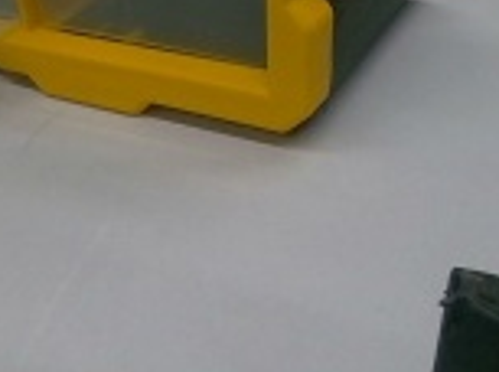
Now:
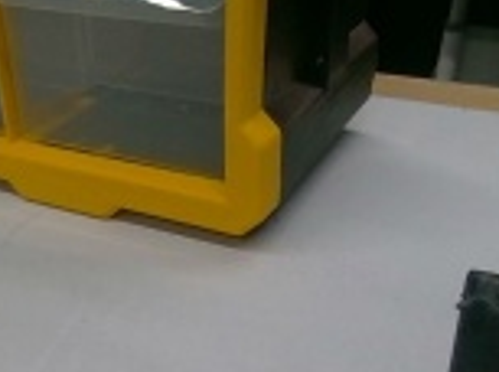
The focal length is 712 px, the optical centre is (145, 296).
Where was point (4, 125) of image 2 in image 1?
[20, 11]
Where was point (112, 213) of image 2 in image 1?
[142, 109]
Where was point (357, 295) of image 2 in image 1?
[417, 199]
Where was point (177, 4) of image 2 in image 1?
out of view
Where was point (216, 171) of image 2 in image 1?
[259, 59]
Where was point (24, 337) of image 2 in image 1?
[48, 256]
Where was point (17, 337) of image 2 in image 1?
[41, 256]
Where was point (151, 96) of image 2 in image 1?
out of view
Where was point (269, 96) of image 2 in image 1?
out of view
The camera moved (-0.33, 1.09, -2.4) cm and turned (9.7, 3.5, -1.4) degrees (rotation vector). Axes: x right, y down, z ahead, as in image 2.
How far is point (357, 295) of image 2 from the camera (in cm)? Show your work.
Match in image 1: (417, 199)
Lens distortion: small
Without the rotation = (417, 199) rotated by (-9.7, -3.5, 1.4) degrees = (367, 327)
Disparity in y = 327 − 295 = 32 px
Pixels from centre = 327 − 296 = 31 px
Depth = (focal length × move down − pixels from centre × move ahead) ÷ disparity = (712 × 1.09 − 31 × (-2.4)) ÷ 32 = (776.08 − (-74.4)) ÷ 32 = 850.48 ÷ 32 = 26.6 cm
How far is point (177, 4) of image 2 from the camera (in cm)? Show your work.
Match in image 1: out of view, so can't triangulate
Depth by eye ≈ 25.3 cm
